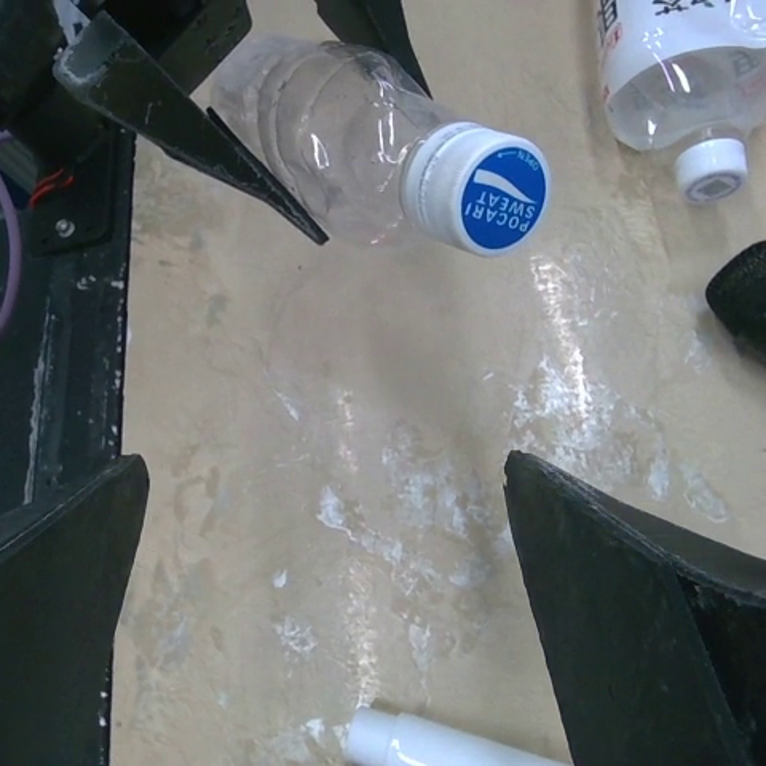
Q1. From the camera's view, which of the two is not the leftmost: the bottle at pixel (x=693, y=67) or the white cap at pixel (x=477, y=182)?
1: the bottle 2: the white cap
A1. 1

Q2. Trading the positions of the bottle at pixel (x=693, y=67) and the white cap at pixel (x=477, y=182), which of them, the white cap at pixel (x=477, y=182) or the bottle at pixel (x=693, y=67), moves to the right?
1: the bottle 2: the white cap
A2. 2

